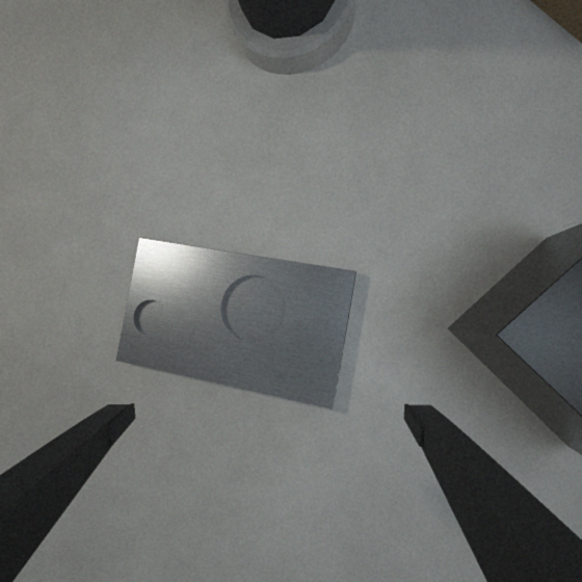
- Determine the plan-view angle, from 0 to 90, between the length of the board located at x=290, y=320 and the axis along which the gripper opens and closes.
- roughly 10°
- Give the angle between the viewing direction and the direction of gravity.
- roughly 11°
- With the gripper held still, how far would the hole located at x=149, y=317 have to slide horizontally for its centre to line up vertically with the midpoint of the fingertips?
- roughly 116 millimeters
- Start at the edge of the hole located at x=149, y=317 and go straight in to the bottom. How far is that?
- roughly 4 millimeters
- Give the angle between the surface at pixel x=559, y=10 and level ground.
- roughly 90°
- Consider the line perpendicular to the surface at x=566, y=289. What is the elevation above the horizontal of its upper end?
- roughly 90°
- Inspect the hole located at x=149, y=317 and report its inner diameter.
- roughly 25 millimeters
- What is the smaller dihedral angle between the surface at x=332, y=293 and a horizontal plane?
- roughly 0°
